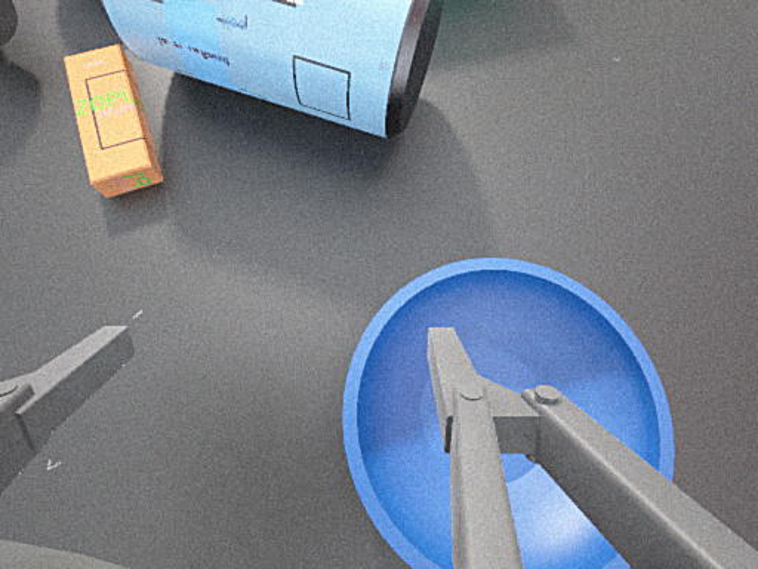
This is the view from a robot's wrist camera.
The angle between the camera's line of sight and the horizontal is 72°.
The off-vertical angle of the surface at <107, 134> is 90°.
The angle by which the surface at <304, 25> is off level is 48°.
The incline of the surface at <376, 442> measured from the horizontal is 47°.
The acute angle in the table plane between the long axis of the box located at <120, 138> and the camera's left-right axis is 68°.
